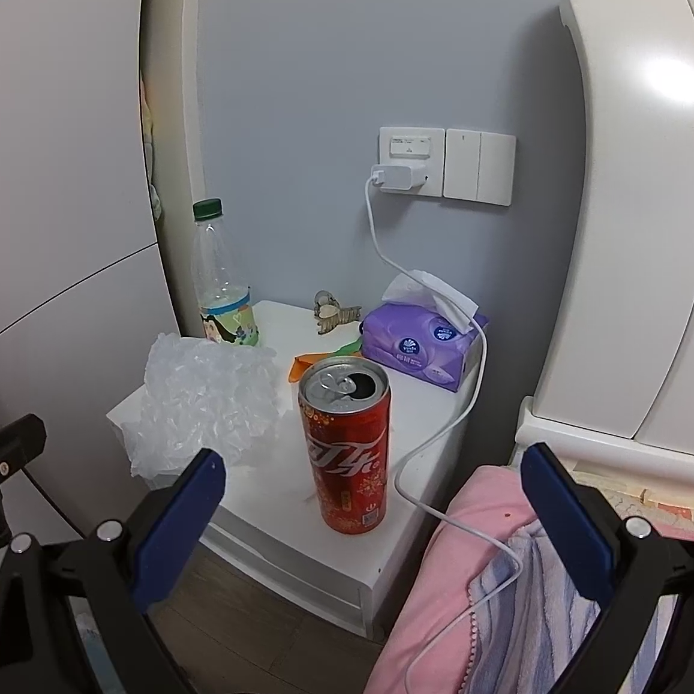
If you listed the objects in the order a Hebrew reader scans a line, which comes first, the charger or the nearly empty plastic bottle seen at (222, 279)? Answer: The charger.
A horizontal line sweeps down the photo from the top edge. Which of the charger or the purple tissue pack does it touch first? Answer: The charger.
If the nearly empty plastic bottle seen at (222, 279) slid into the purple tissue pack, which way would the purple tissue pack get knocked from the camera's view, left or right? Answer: Right.
